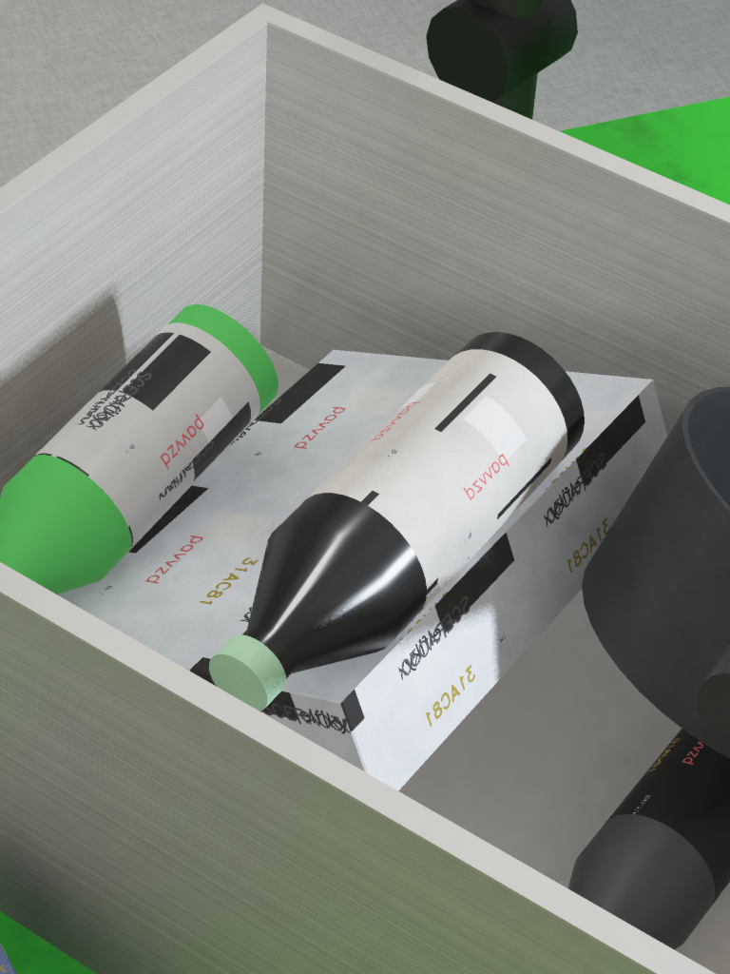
(1) depth from camera for point (457, 42)
Report lengths in meters. No need to be exact.
Solution: 1.36 metres
(2) depth from camera for point (235, 768)
Report lengths in meters. No need to be exact.
Solution: 0.90 metres
(3) depth from camera for the bottle @ (404, 514)
Report lengths in meters. No need to be exact.
Solution: 1.01 metres
(4) depth from camera for point (652, 339)
Report lengths in meters. No need to be exact.
Solution: 1.20 metres
(5) depth from camera for point (726, 925)
Report lengths in meters. No need to be exact.
Solution: 1.10 metres
(6) depth from camera for point (24, 528)
Report lengths in meters. No need to be exact.
Solution: 1.11 metres
